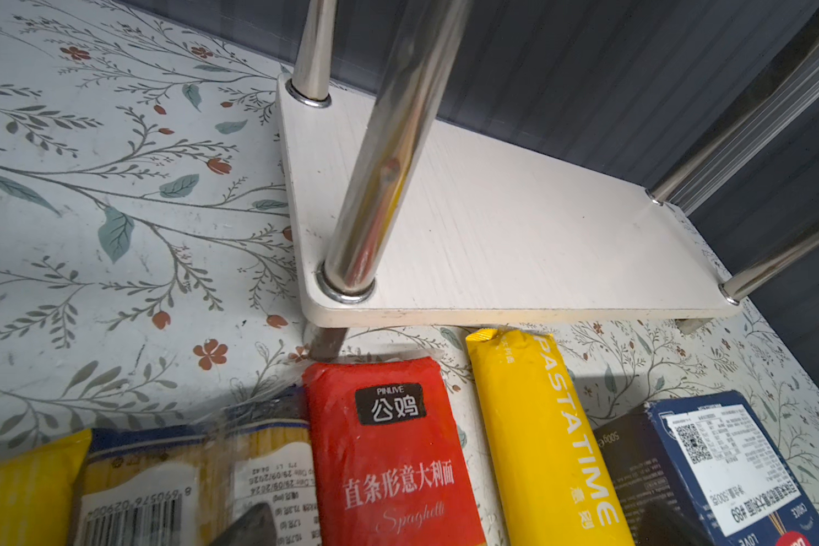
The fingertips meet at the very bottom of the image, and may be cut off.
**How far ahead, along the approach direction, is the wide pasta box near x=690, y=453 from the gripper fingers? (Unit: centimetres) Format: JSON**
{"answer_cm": 10.6}

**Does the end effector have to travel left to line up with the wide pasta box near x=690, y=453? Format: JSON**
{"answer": false}

